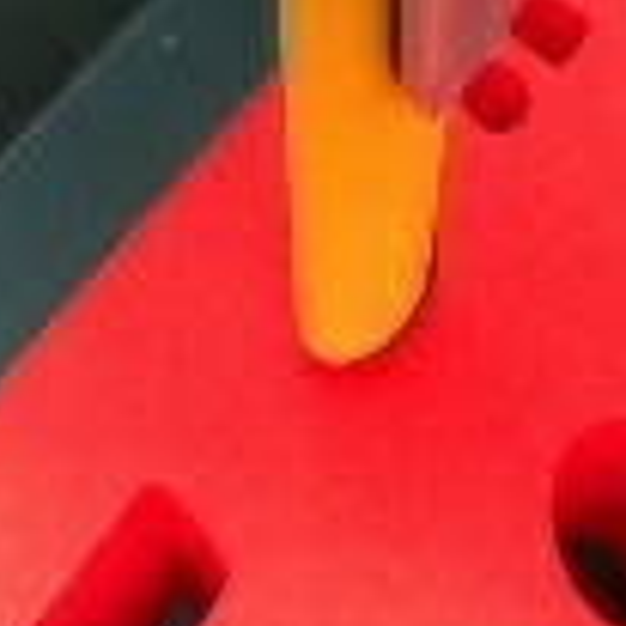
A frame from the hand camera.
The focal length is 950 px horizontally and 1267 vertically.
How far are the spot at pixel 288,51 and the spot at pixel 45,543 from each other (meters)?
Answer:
approximately 0.095m
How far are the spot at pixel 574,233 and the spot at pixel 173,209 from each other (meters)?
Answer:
approximately 0.095m
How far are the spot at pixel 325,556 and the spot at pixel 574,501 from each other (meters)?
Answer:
approximately 0.063m
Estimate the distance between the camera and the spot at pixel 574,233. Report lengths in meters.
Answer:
approximately 0.223m
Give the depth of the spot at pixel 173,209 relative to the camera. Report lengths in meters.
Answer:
approximately 0.227m
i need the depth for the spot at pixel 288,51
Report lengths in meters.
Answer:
approximately 0.146m
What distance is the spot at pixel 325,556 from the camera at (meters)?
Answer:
approximately 0.193m
